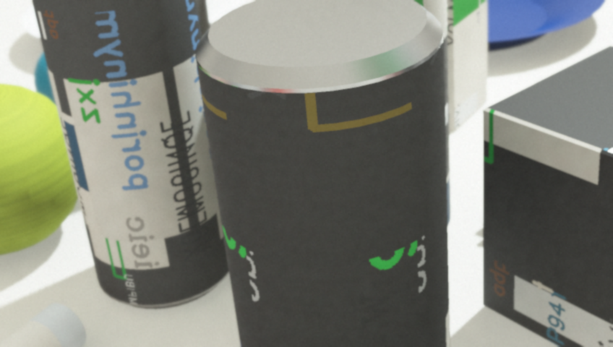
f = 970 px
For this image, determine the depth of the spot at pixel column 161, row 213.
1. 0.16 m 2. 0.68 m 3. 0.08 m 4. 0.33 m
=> 4.
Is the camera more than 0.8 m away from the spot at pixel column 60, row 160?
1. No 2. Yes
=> 1.
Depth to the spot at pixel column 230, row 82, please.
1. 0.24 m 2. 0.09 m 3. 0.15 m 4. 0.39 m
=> 1.
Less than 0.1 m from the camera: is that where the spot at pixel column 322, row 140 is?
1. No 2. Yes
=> 1.
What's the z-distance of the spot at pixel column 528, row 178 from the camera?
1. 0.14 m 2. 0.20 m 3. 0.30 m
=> 3.
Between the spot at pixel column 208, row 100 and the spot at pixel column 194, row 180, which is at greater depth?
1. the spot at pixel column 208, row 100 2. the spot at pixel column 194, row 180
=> 2.
